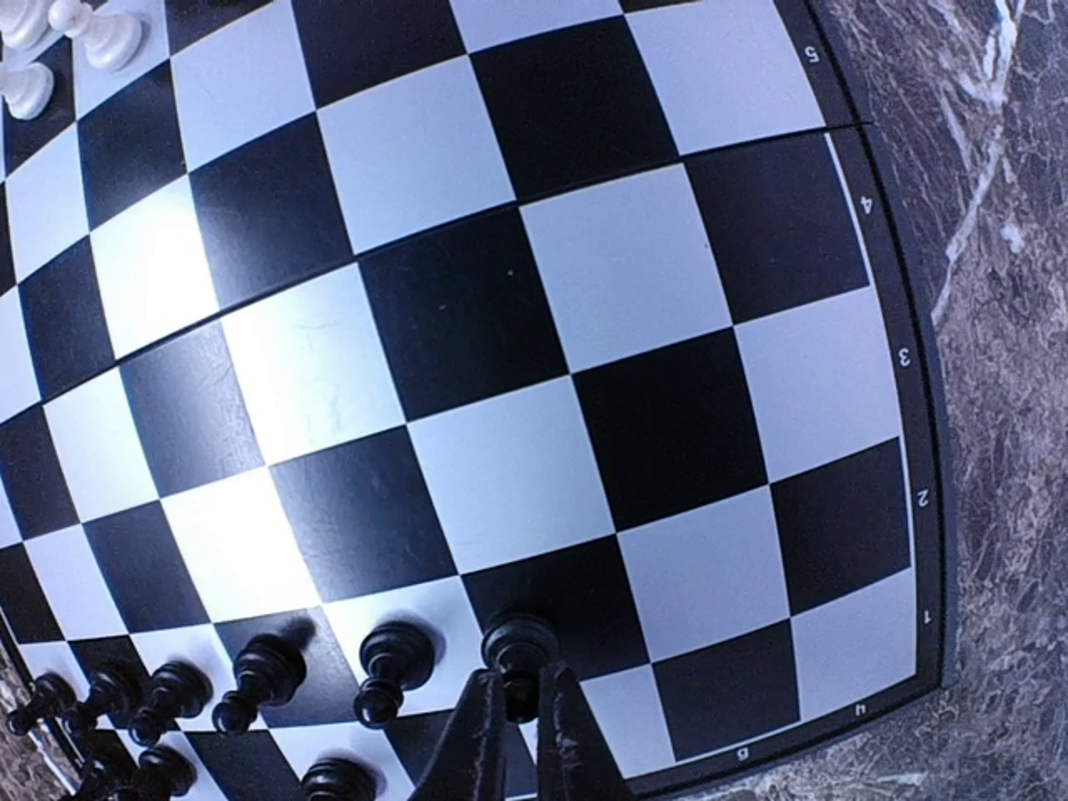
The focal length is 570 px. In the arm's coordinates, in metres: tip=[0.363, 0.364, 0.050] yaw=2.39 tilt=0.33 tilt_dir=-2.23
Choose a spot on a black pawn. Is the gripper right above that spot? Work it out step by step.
Black pawn: at (269, 666)
Where the gripper would land: (521, 692)
Error right in the image ≈ -0.057 m
Error up in the image ≈ -0.008 m, ignoring height (the point only appears above the landing spot because of the viewpoint)
Image right, in the arm's axes = (cos(yaw), sin(yaw)) = (cos(2.39), sin(2.39)) = (-0.731, 0.683)
Image up, in the arm's axes = (-sin(yaw), cos(yaw)) = (-0.683, -0.731)
Move = error right · image right + error up · image up = -0.057 · (-0.731, 0.683) + (-0.008) · (-0.683, -0.731) = (0.047, -0.033) m
Goal = tip + move = (0.363, 0.364) + (0.047, -0.033) = (0.410, 0.331) m
Length of the move = √(0.047² + (-0.033)²) = 0.057 m
Lined up (within 0.02 m)? 0.057 ≥ 0.02, so no
